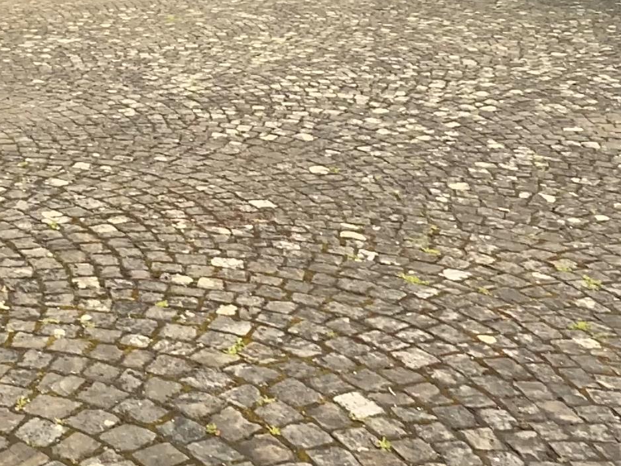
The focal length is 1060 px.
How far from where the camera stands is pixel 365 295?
3.31 meters

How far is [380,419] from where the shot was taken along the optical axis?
99.7 inches

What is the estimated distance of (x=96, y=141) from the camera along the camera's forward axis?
4741 mm

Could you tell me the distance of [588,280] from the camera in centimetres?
367

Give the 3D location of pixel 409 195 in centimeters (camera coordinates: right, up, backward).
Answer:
(40, 15, -442)

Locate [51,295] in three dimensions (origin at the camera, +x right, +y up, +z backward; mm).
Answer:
(-740, -182, -3004)

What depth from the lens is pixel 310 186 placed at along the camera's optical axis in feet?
14.5

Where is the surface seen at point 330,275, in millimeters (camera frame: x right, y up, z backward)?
(61, -134, -3450)

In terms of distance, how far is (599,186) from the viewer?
15.7ft

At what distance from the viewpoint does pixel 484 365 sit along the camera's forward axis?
9.57ft

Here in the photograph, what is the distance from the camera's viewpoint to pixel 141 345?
275 centimetres

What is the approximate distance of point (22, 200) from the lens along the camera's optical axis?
3.83 metres
